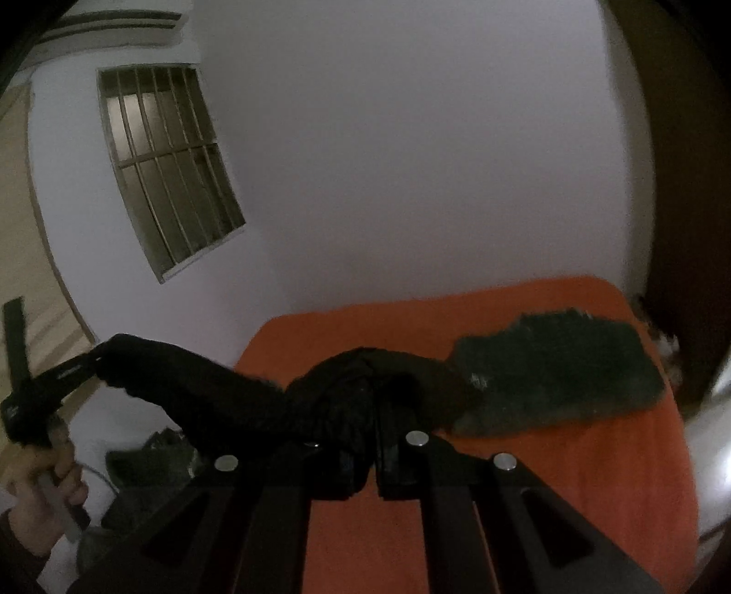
Less than 1700 millimetres from the camera: is that where pixel (177, 241) is? Reply YES or NO.
YES.
From this vantage point, how far off is pixel (293, 213) (millimeters)? Digits only.
1210
Work out how far pixel (564, 506) is from the camera's viewpoint. Report lengths in millimeters. Digits only.
43
Depth estimate for pixel (374, 93), please. Report lengths in millimeters. Digits only.
857
From this vantage point, how far off is pixel (194, 140) (millimeters)? Digits only.
963
